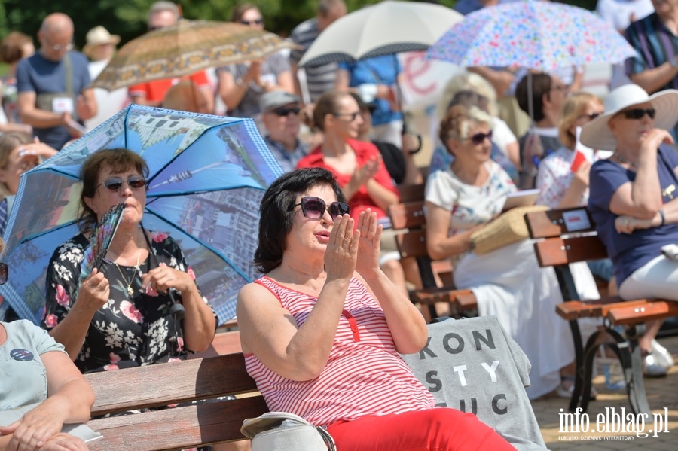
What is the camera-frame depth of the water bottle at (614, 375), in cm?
1359.4
